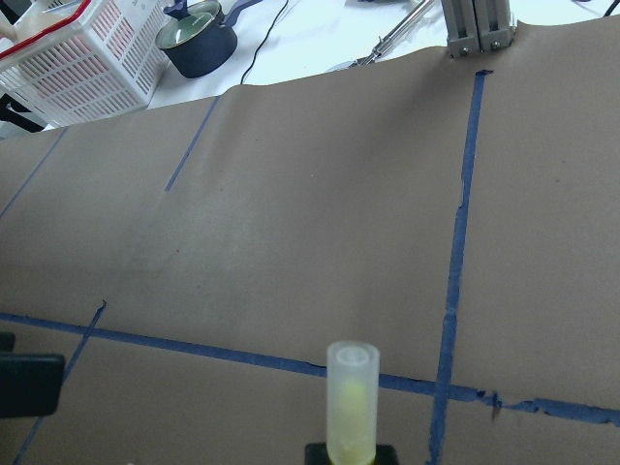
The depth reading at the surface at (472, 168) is 0.418 metres.
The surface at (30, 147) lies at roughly 0.943 metres from the camera.
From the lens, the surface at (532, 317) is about 0.320 metres away.
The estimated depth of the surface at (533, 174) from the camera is 0.386 metres.
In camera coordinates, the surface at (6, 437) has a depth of 0.474 metres.
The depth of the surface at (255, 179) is 0.550 metres.
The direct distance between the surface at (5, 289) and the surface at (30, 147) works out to 0.419 metres.
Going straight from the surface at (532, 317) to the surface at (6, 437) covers 0.531 metres.
